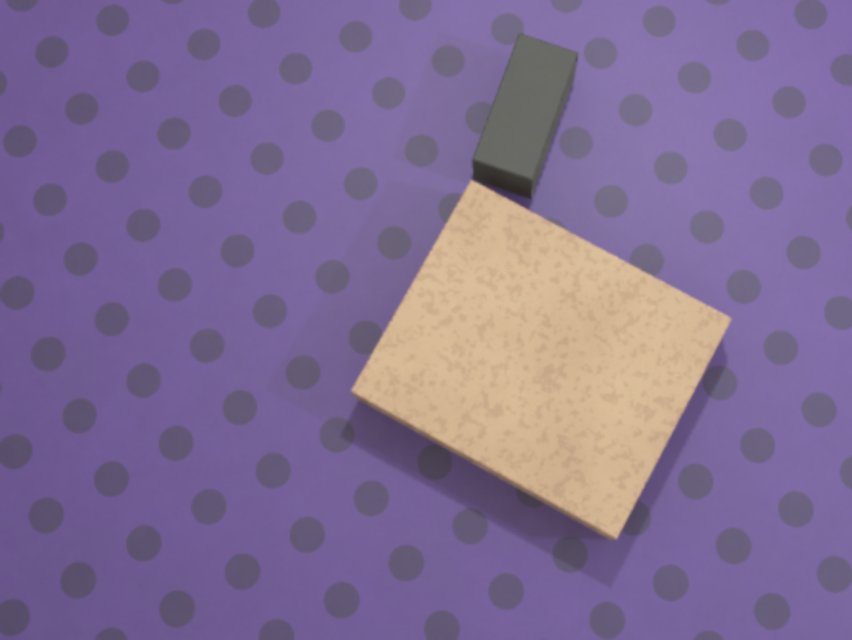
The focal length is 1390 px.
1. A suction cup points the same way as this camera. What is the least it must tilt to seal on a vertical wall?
80°
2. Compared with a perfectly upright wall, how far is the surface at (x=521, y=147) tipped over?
90°
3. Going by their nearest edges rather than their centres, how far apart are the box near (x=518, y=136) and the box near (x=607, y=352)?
0.011 m
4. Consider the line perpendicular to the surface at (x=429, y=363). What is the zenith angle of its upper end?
0°
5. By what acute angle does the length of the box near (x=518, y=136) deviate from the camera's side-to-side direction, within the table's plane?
70°
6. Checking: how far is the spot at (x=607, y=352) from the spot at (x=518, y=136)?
0.127 m
